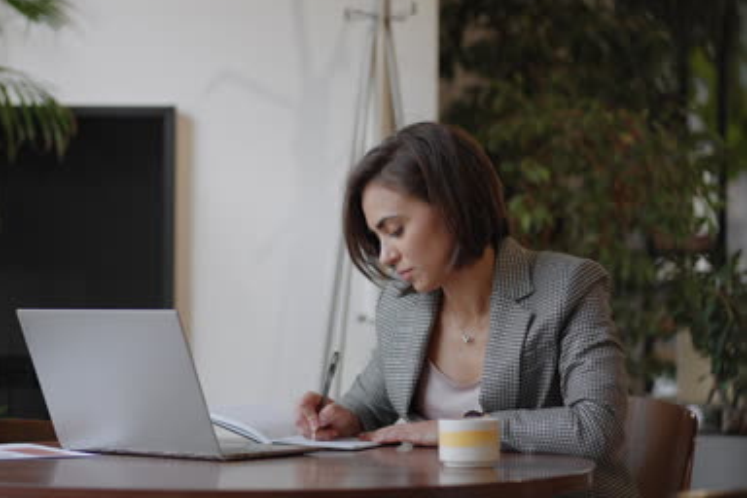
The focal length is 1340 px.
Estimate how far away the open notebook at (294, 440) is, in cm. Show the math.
Endpoints: (209, 417), (372, 447)
Real size ≈ 27.2 cm
Size in the image = sqrt((372 - 209)^2 + (447 - 417)^2) = 166 px
Depth = focal length * real size / size in the image = 1340 * 27.2 / 166 = 219.6 cm
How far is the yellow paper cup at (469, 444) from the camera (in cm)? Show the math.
Endpoints: (437, 442), (501, 442)
Real size ≈ 8.4 cm
Size in the image = 501 - 437 = 64 px
Depth = focal length * real size / size in the image = 1340 * 8.4 / 64 = 175.9 cm
